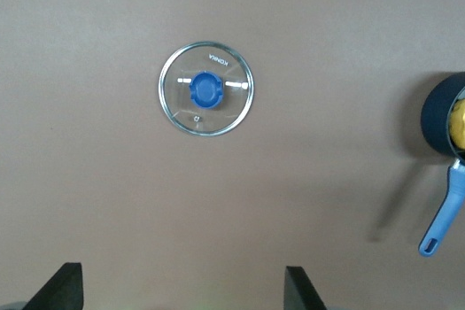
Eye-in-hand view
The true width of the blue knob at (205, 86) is 5.4 centimetres.
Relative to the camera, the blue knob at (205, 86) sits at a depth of 58.0 centimetres.
